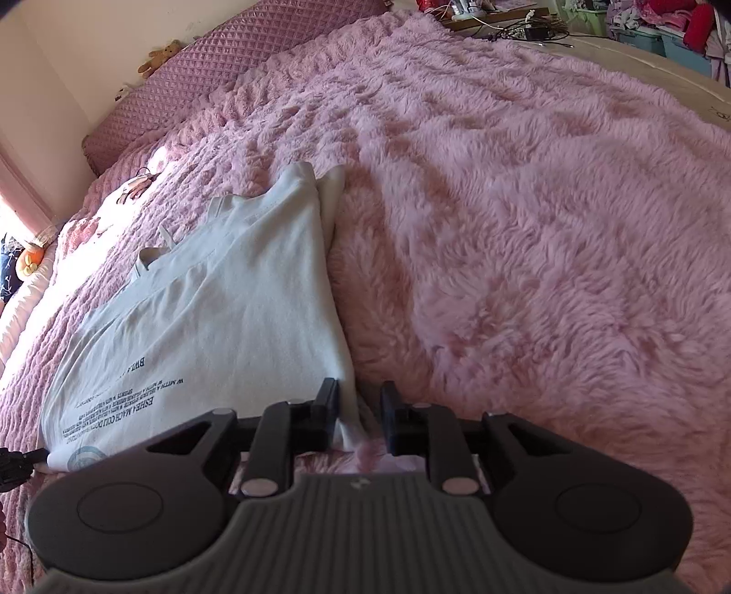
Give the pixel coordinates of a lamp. Lamp not visible
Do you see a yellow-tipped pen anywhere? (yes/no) No
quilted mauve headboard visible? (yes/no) Yes
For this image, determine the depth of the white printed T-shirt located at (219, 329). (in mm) 195
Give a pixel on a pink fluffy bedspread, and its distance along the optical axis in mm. (526, 206), 184 millimetres
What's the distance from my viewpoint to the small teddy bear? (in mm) 1347
